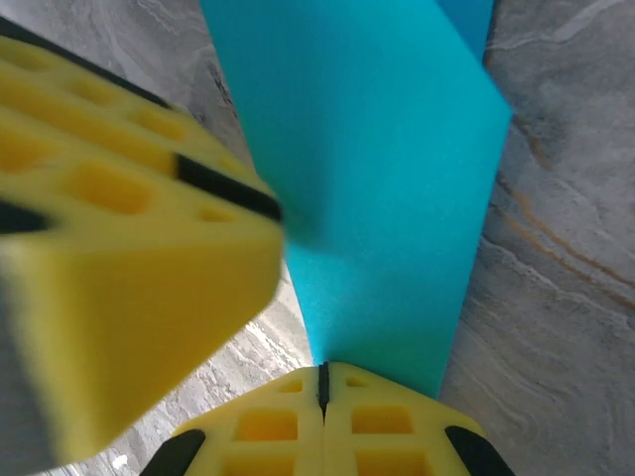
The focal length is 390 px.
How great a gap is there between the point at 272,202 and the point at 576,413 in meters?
0.067

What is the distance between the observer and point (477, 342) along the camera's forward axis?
0.076m

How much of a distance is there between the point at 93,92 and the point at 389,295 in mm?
69

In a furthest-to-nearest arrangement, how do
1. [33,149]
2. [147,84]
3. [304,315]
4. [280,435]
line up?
[147,84], [304,315], [280,435], [33,149]

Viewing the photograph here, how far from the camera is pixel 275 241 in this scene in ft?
0.208

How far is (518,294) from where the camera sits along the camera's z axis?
0.229 feet

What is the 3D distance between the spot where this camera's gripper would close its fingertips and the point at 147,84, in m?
0.098

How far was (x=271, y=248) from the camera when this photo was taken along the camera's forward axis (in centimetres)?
6.3

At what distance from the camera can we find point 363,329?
0.276 ft

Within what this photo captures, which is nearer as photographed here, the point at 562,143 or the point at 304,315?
the point at 562,143

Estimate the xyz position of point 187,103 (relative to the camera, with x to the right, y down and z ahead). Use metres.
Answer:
(-0.036, -0.037, 0.106)

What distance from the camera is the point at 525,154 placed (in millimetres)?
64

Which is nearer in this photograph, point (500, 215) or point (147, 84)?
point (500, 215)

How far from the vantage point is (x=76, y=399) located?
4.5 centimetres

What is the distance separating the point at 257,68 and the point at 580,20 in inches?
2.26

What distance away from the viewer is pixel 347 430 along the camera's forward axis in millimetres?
63

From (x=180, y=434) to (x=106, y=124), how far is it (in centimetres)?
5.2

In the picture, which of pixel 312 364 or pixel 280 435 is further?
pixel 312 364

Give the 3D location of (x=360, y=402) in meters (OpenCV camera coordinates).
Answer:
(0.008, 0.030, 0.072)

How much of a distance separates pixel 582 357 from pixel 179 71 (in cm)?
11.3

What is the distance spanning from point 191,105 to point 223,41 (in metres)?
0.024

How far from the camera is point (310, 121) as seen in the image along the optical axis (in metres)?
0.077

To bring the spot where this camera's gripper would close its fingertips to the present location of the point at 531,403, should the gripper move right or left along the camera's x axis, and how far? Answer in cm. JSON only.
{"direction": "right", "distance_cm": 3.9}

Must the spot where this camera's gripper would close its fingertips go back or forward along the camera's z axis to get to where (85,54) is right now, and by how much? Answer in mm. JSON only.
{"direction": "forward", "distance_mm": 33}

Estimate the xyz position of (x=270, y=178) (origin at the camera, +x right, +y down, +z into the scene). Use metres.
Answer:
(-0.011, -0.014, 0.087)

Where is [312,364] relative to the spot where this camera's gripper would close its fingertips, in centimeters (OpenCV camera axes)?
(-0.3, -0.2, 0.8)

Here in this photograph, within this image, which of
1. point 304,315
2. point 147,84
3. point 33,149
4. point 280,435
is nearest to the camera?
point 33,149
